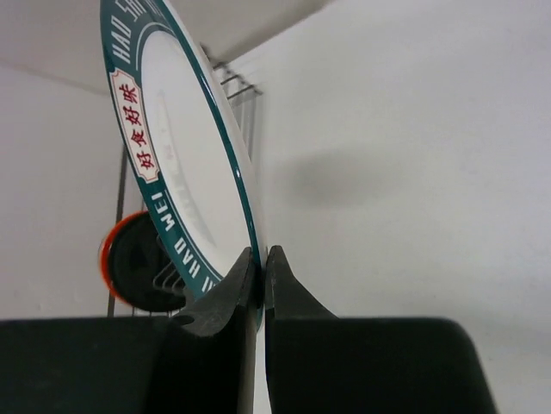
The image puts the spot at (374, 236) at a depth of 33.1 centimetres.
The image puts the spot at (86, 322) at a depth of 3.4 centimetres.
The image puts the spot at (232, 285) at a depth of 9.8 centimetres.
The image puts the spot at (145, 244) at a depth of 48.0 centimetres.
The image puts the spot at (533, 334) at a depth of 23.2 centimetres.
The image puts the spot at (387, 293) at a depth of 31.5 centimetres.
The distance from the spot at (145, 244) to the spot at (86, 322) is 47.8 centimetres.
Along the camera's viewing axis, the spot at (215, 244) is 21.8 centimetres out.
